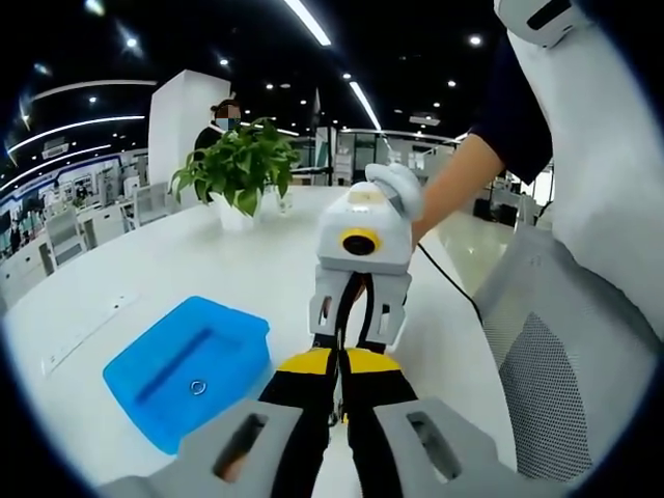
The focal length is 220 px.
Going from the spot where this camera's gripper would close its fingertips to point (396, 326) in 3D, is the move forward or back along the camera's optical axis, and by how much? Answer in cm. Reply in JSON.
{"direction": "forward", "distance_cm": 4.4}

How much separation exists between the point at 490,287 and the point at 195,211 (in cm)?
117.1

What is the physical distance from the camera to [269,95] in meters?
3.61

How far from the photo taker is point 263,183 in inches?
22.22

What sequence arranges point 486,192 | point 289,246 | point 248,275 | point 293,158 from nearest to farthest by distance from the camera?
point 248,275
point 289,246
point 293,158
point 486,192

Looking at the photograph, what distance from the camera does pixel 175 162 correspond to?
2.24m

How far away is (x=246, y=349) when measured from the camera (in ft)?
0.56

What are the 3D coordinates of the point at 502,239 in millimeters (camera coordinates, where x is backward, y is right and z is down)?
(-3381, 3245, -201)

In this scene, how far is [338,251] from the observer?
0.533 feet

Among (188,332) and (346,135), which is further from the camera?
(346,135)

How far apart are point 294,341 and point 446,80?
178.07 inches

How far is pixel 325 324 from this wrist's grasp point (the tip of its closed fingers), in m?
0.06

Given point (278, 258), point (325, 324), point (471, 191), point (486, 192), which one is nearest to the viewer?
point (325, 324)

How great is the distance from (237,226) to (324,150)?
1483 millimetres

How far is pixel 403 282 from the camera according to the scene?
6.94 inches

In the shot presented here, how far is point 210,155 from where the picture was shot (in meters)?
0.49

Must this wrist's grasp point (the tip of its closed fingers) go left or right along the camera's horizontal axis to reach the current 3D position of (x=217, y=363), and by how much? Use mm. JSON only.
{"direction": "left", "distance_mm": 137}

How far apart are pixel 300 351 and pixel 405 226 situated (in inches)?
7.10

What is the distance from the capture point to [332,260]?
17.7cm

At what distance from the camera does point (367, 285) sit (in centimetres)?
19.0

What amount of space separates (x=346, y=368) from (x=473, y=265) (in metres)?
2.90

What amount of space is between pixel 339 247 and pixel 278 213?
0.74 m

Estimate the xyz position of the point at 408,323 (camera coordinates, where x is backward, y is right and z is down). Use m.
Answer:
(-0.281, 0.100, 0.103)

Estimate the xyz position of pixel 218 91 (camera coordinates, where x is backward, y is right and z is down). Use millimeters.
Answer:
(-2472, -1913, -2553)

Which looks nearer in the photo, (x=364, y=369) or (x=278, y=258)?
(x=364, y=369)

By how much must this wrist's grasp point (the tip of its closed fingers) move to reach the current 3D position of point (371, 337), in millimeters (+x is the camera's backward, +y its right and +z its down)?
(-40, 23, 9)
